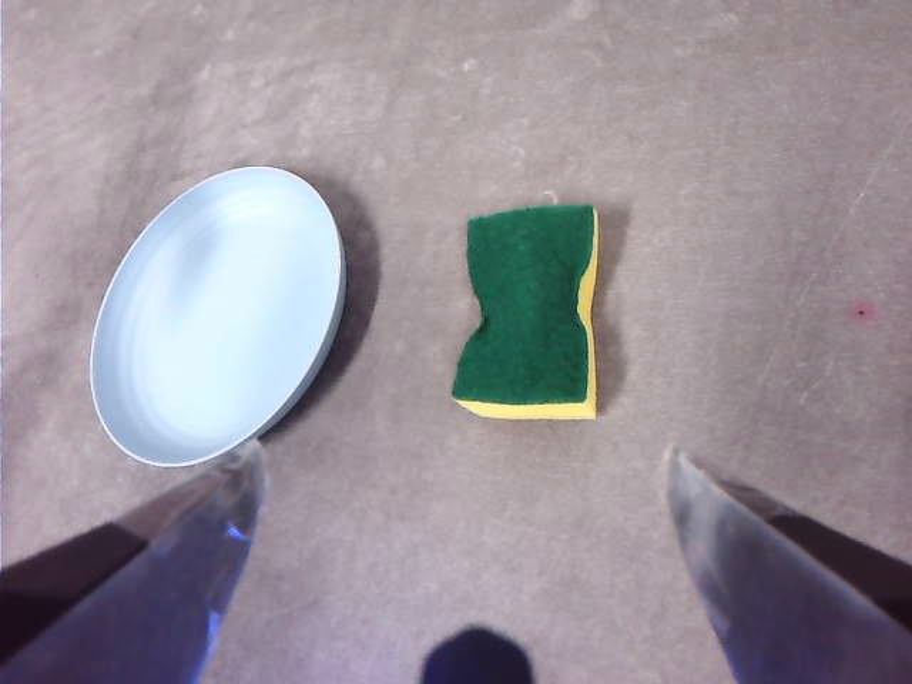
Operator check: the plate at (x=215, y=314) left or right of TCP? I'm going with left.
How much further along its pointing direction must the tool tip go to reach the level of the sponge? The sponge: 0.170 m.
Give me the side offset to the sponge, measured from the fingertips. It comes to 0.029 m to the right.
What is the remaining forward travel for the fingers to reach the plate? Estimated 0.288 m.
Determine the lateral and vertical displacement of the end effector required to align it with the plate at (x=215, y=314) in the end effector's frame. The gripper should go 0.165 m to the left and 0.066 m down.
